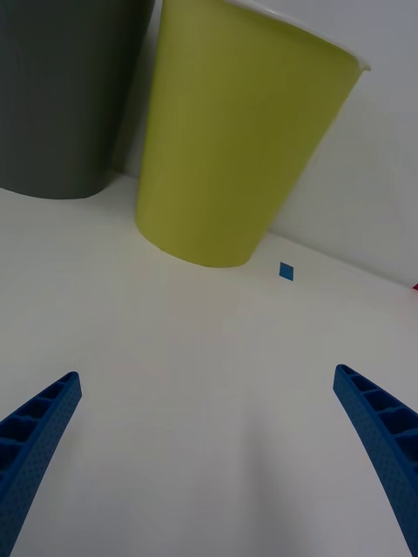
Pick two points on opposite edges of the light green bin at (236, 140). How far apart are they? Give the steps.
Physical size ≈ 23.5 cm
Edges: (148, 240), (278, 13)
Size in pixels = sqrt((278 - 148)^2 + (240 - 13)^2) = 262 px
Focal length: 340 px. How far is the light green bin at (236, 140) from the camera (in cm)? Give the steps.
Depth = focal length * physical size / size in pixels = 340 * 23.5 / 262 = 30.5 cm
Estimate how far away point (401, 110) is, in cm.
40.8
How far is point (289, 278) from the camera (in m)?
0.425
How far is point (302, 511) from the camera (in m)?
0.201
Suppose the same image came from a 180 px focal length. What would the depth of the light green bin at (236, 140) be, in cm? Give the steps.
Depth = focal length * physical size / size in pixels = 180 * 23.5 / 262 = 16.1 cm
